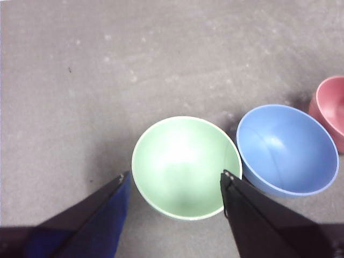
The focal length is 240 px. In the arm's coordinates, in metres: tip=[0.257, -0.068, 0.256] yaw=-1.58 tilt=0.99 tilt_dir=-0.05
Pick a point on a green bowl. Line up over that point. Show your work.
Green bowl: at (186, 167)
Going straight down, the gripper lands at: (165, 257)
Offset right in the image ≈ 0.032 m
Offset up in the image ≈ 0.128 m
Image right, in the arm's axes = (cos(yaw), sin(yaw)) = (cos(-1.58), sin(-1.58)) = (-0.009, -1.000)
Image up, in the arm's axes = (-sin(yaw), cos(yaw)) = (1.000, -0.009)
Move = offset right · image right + offset up · image up = 0.032 · (-0.009, -1.000) + 0.128 · (1.000, -0.009) = (0.128, -0.033) m
Goal = tip + move = (0.257, -0.068) + (0.128, -0.033) = (0.385, -0.101) m
Length of the move = √(0.128² + (-0.033)²) = 0.132 m
Lined up already (within 0.02 m)? 0.132 ≥ 0.02, so no
